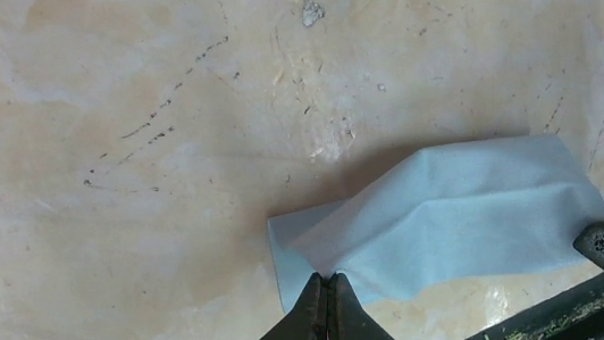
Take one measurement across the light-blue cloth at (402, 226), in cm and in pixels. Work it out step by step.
True size ≈ 12.4 cm
Edges: (273, 254), (594, 186)
Apparent size = √((594 - 273)² + (254 - 186)²) = 328 px
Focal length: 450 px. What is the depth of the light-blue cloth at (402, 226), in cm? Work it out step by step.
Distance = focal length · true size / apparent size = 450 · 12.4 / 328 = 17.0 cm
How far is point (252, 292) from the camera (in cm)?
17.7
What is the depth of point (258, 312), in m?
0.180
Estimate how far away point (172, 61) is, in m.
0.146
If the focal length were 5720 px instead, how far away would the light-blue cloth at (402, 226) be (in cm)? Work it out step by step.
Distance = focal length · true size / apparent size = 5720 · 12.4 / 328 = 216.2 cm
